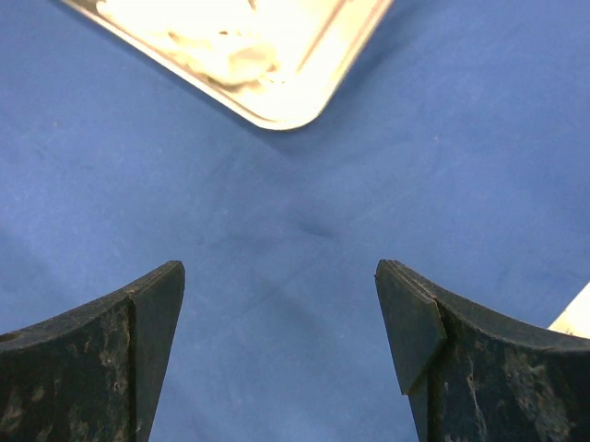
Distance, please: fingertips to the blue cloth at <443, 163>. Measure in metres. Digits only. Answer: 0.146
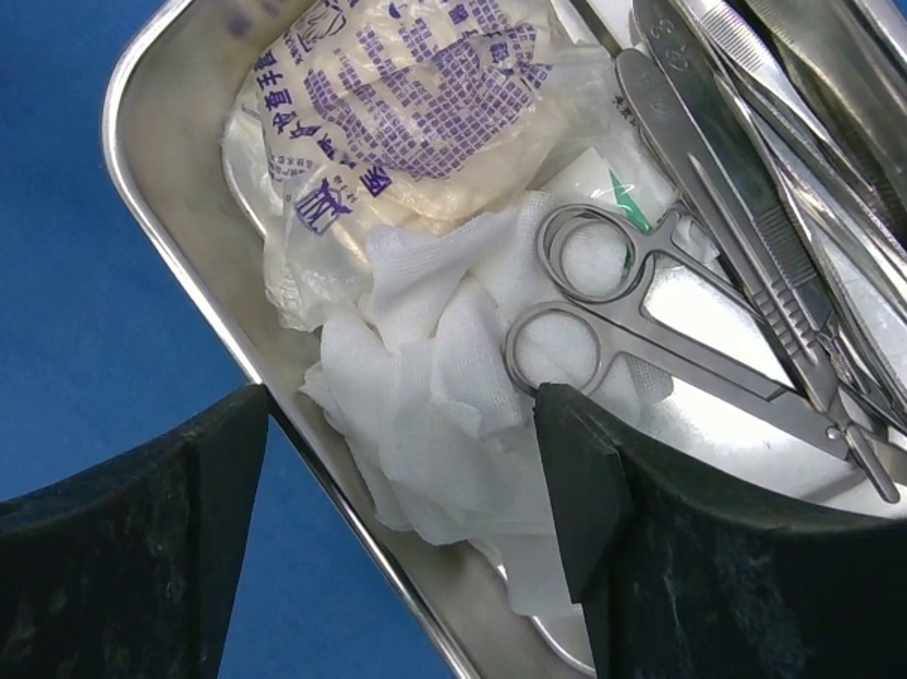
Distance, please: fingertips to the blue cloth at <83, 352>. Measure in metres. Digits only. Answer: 0.131
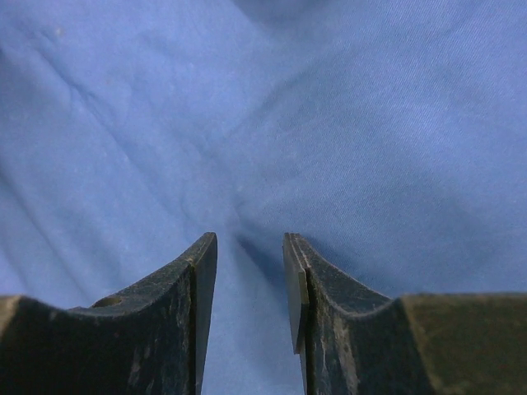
Distance, please: fingertips to the blue cloth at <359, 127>. Measure in metres. Digits only. Answer: 0.069
